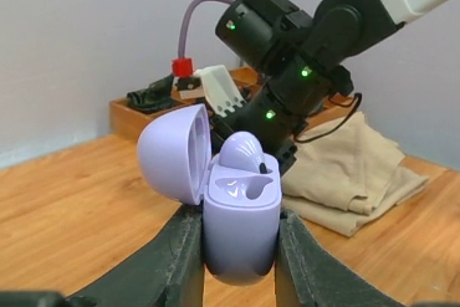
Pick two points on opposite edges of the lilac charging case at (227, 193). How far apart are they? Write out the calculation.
Physical size ≈ 4.7 cm
Edges: (170, 112), (274, 259)
Size in pixels = √((274 − 170)² + (259 − 112)²) = 180 px
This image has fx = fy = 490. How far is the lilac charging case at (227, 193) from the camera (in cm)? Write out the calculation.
Depth = focal length × physical size ÷ size in pixels = 490 × 4.7 ÷ 180 = 12.8 cm
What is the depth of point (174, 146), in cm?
12.0
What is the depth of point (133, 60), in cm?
81.0
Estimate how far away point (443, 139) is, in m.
0.823
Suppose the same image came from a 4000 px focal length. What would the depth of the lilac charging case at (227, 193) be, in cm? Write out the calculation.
Depth = focal length × physical size ÷ size in pixels = 4000 × 4.7 ÷ 180 = 104.4 cm
